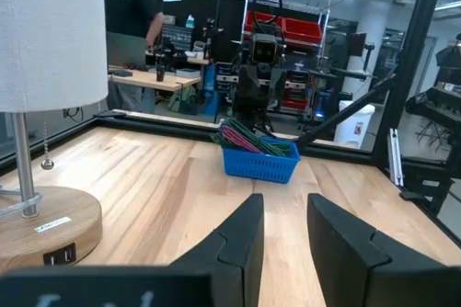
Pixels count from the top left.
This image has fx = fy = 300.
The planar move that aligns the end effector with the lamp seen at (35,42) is eighteen centimetres left and six centimetres up.
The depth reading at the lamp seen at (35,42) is twenty-two centimetres.
